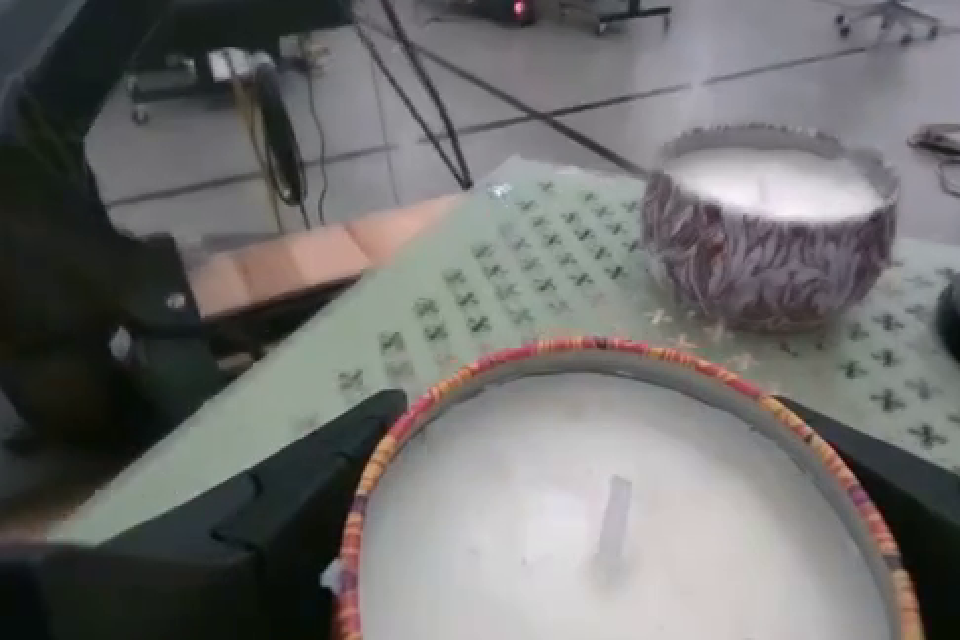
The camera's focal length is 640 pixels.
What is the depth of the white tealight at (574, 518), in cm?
7.5
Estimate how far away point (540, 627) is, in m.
0.067
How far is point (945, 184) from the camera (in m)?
2.619
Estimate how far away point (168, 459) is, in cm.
12.6
